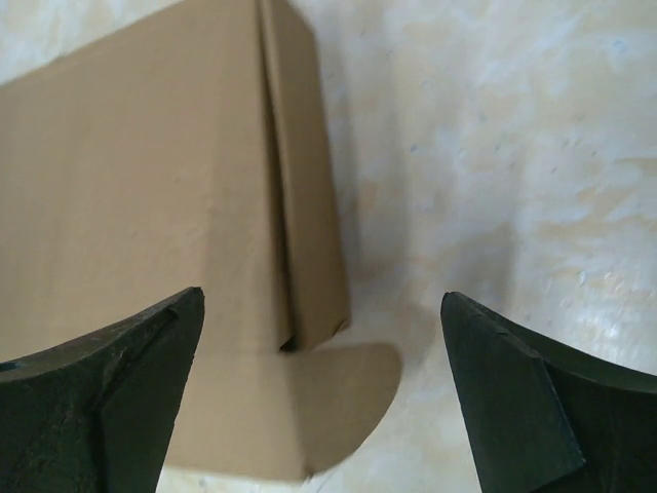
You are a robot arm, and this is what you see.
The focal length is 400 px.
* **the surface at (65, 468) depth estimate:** 73mm.
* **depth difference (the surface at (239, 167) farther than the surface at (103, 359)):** 103mm.
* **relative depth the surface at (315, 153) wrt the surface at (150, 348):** 112mm.
